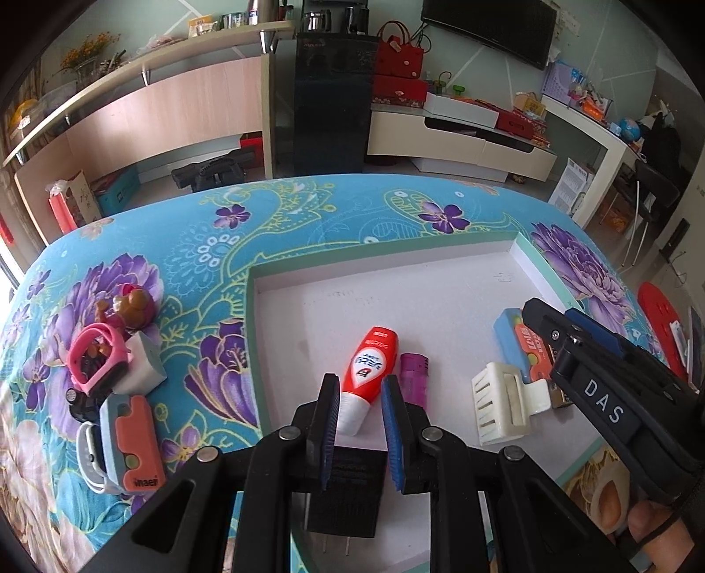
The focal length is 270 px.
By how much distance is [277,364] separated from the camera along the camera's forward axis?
182 mm

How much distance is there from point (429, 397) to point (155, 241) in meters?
0.324

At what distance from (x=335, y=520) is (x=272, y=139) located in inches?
39.48

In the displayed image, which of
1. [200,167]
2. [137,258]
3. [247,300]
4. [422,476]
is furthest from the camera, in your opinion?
[200,167]

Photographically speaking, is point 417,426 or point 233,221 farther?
point 233,221

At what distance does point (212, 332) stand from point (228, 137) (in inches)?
55.54

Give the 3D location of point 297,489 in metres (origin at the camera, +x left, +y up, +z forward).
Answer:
(0.017, -0.051, 0.064)

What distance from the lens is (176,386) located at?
164mm

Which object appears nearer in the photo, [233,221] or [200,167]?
[233,221]

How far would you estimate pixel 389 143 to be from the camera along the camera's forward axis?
109.8 centimetres

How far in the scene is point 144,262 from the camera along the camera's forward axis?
22.5cm

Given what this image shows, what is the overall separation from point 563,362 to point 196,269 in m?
0.280

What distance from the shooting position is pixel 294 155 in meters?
1.033

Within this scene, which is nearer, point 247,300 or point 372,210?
point 247,300

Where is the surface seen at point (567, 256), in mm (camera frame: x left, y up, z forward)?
(-303, 78, 299)

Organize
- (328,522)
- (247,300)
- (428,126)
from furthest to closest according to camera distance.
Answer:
(428,126) > (247,300) > (328,522)

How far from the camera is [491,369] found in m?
0.159

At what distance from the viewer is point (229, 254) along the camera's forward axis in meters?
0.237

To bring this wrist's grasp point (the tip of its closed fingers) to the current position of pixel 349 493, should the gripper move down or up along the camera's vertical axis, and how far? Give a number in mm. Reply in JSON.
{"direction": "down", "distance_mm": 57}

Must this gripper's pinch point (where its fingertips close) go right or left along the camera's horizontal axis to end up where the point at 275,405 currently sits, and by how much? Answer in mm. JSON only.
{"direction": "left", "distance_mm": 54}

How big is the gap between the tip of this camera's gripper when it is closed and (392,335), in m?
0.059

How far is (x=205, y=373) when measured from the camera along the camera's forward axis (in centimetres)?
17.4

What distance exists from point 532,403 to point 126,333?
12.41 inches

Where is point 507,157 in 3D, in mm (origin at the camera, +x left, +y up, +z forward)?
(-886, 906, 1231)

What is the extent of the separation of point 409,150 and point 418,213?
3.588 ft

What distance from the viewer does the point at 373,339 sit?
17.9 centimetres

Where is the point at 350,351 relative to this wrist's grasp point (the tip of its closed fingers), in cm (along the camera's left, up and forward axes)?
(0.5, 0.6, 6.3)
